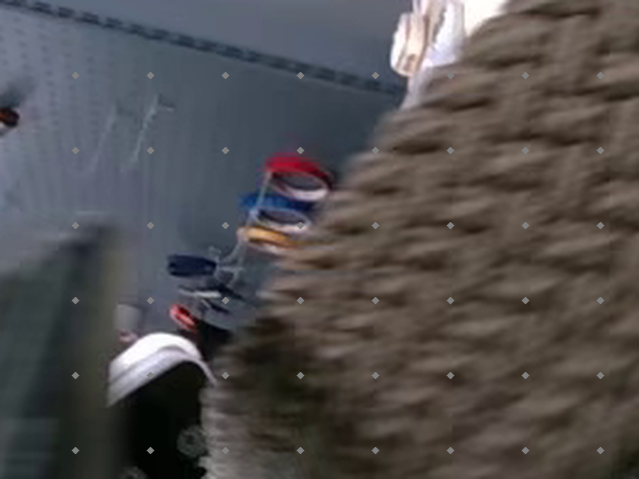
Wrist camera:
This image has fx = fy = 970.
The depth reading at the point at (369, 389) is 3.0 inches.
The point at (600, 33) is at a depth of 2.6 inches.
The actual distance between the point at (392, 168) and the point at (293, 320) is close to 0.6 inches.
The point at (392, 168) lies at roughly 2.8 inches from the camera.
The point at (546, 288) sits 2.7 inches from the camera.
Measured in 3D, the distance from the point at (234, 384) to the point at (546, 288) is 1.2 inches.
